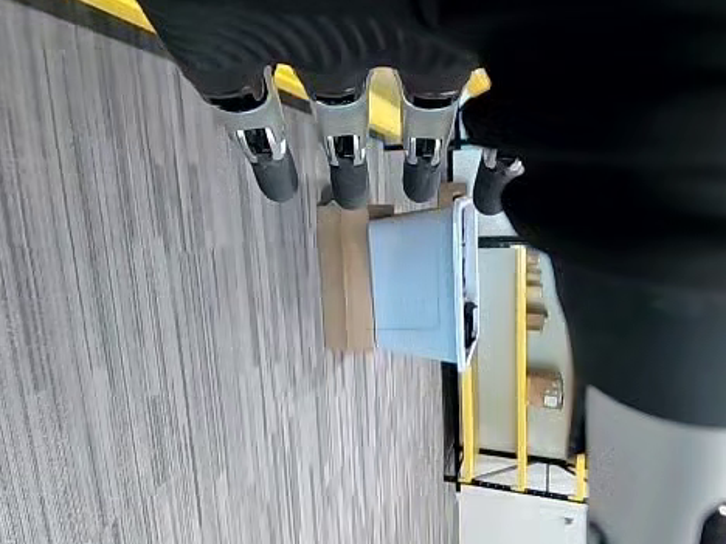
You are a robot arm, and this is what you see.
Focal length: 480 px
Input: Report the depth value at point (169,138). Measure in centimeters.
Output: 85.5
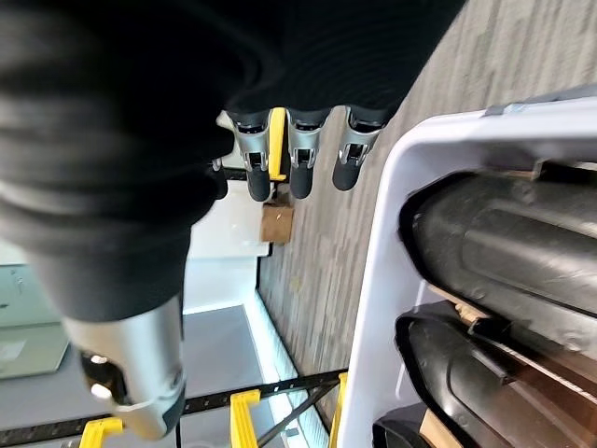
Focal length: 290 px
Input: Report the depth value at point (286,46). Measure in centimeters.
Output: 6.6
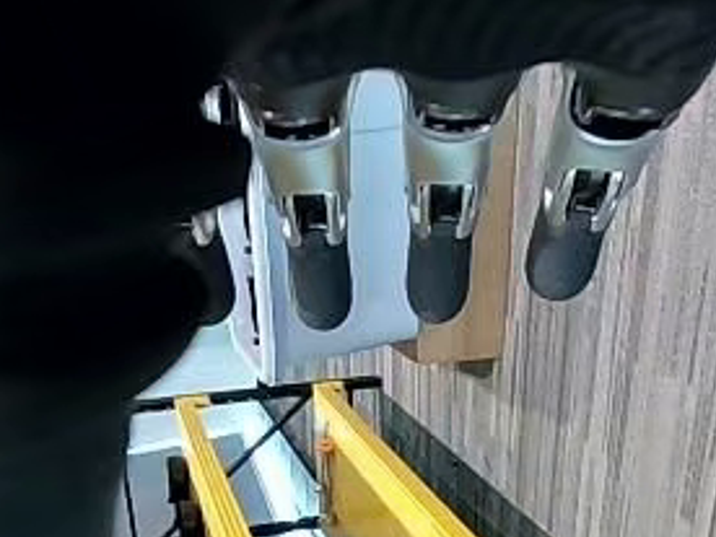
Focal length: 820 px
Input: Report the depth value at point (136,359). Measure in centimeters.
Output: 7.2
